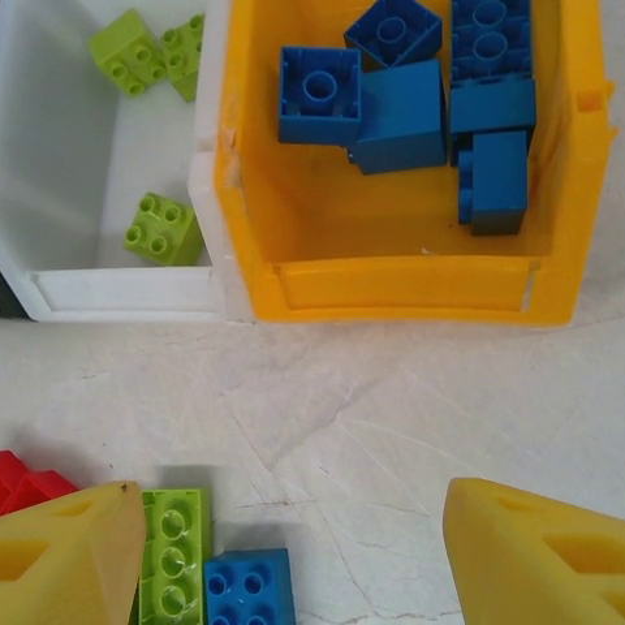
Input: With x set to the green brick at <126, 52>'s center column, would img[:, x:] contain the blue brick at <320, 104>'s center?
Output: yes
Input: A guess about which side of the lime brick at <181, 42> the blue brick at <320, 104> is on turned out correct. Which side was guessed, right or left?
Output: right
